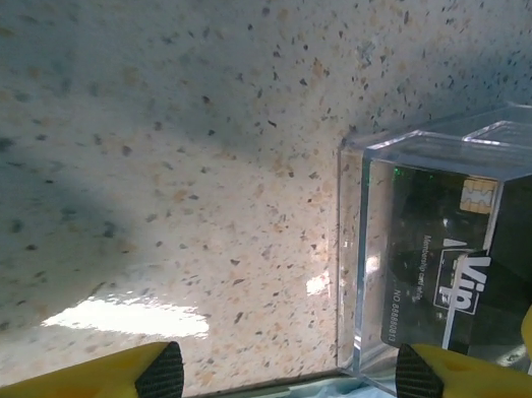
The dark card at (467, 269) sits sixty-eight millimetres from the gripper's fingertips.
